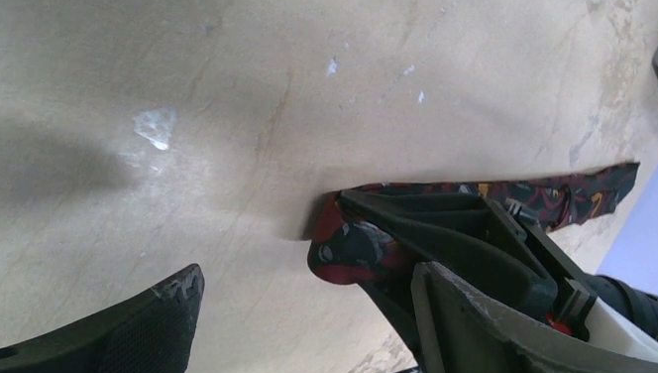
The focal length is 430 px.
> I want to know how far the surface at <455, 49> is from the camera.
25.3 cm
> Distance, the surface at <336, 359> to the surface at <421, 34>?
23.2 cm
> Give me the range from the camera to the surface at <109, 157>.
16.0 cm
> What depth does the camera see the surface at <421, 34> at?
23.1 cm
